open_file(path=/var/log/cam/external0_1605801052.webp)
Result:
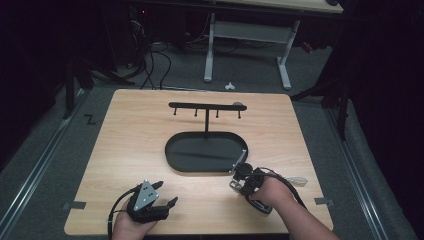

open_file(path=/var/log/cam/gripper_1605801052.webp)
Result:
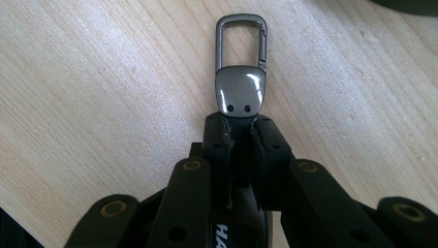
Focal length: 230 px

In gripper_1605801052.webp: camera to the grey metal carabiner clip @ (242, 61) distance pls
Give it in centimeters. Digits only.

9.2

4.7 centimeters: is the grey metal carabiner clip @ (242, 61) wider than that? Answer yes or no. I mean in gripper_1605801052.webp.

no

